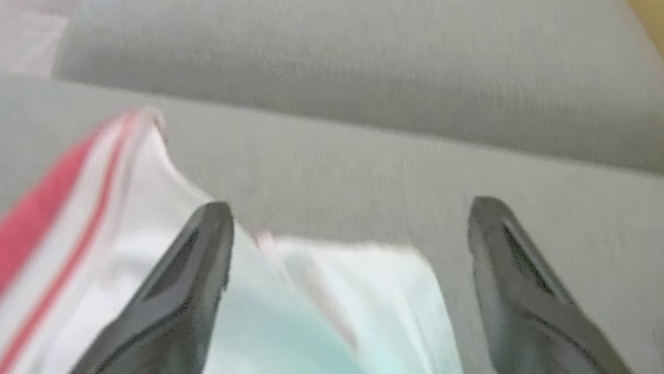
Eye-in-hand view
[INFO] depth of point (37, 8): 45.5 inches
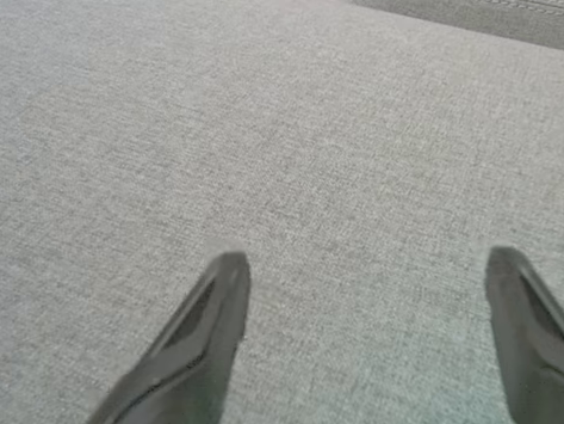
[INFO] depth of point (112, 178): 7.6 inches
